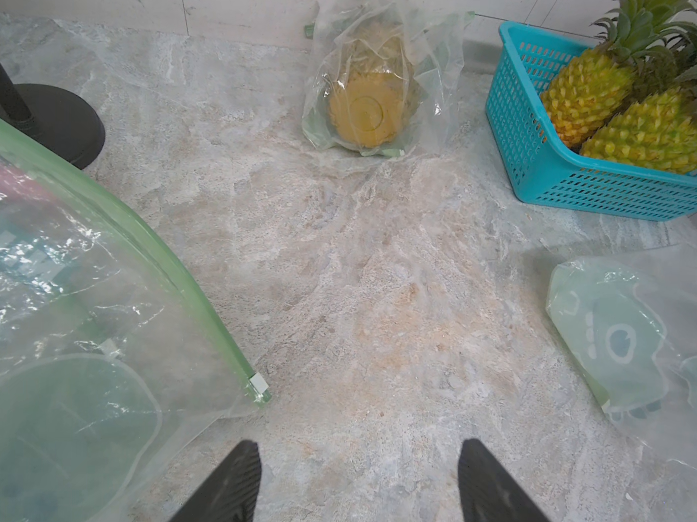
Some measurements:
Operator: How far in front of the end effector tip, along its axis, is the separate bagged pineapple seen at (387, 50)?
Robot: 318 millimetres
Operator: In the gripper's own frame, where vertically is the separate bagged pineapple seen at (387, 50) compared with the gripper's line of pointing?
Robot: Up: 111 millimetres
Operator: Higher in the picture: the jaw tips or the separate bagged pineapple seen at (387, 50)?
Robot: The separate bagged pineapple seen at (387, 50)
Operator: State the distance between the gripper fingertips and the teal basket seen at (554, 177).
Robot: 410 millimetres
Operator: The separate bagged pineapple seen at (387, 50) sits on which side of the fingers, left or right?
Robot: Right
